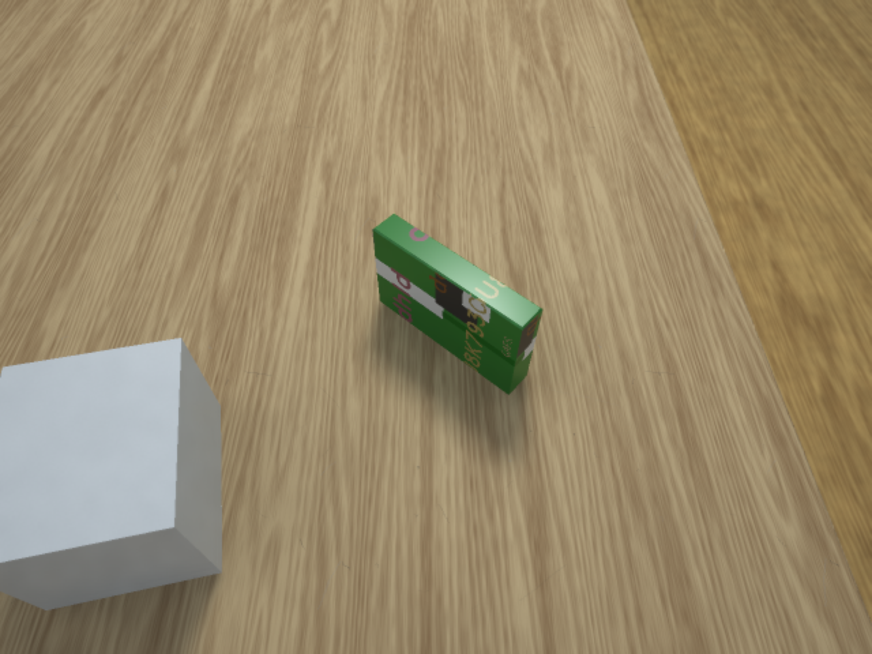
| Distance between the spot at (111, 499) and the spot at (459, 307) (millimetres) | 149 |
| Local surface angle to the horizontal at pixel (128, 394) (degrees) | 0 |
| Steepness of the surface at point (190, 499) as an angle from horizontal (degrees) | 90 |
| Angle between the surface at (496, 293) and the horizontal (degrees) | 0 |
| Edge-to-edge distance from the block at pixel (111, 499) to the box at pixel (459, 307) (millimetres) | 94 |
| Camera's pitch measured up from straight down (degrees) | 36 |
